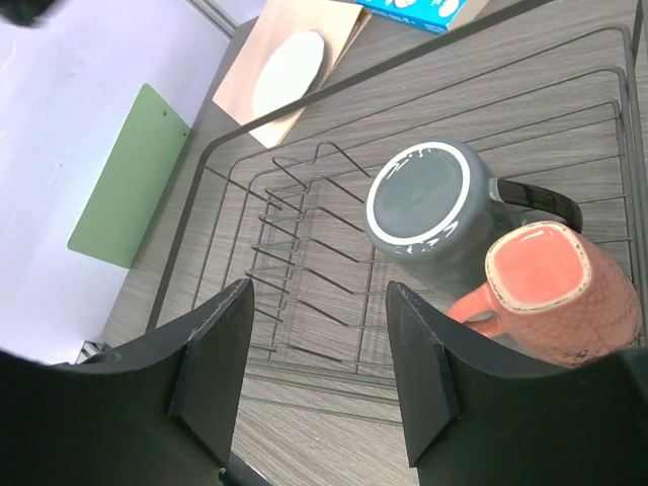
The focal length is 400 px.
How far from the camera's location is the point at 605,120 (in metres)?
0.294

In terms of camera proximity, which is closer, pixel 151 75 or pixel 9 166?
pixel 9 166

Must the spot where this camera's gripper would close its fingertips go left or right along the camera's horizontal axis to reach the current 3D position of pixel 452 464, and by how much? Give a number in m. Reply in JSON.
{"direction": "right", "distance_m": 0.027}

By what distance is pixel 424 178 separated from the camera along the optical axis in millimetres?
245

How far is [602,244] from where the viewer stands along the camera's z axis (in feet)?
0.876

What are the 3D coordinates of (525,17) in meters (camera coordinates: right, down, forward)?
(0.192, -0.215, 0.375)

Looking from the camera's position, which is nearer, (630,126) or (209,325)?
(209,325)

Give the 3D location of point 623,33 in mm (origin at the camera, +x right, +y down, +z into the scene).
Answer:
(229, -160, 302)

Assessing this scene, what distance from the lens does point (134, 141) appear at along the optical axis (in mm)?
679

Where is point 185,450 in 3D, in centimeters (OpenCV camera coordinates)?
(-2.8, 4.1, 7.8)

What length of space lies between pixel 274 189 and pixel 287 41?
280 millimetres

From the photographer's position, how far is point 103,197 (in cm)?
64.8

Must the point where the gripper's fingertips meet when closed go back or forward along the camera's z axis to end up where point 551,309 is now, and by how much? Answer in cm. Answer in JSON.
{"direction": "forward", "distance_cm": 2.5}

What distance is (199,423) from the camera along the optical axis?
0.284ft

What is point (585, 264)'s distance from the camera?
17.0 centimetres

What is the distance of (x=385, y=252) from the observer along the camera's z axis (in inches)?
9.73

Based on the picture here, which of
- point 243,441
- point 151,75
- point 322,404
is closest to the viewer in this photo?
point 322,404

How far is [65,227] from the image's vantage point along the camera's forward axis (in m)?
0.697

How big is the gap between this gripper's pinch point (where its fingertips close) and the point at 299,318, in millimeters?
280

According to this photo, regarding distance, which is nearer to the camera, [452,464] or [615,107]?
[452,464]

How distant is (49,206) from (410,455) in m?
0.767

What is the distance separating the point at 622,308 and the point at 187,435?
20.5cm

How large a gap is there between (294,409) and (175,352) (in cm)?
33.5

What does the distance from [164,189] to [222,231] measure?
27.3cm

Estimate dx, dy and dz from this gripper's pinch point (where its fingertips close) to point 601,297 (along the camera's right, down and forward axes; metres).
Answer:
(0.127, 0.007, 0.027)

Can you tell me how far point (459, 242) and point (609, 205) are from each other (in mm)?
135

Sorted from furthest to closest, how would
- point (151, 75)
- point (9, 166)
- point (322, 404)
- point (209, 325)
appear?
point (151, 75), point (9, 166), point (322, 404), point (209, 325)
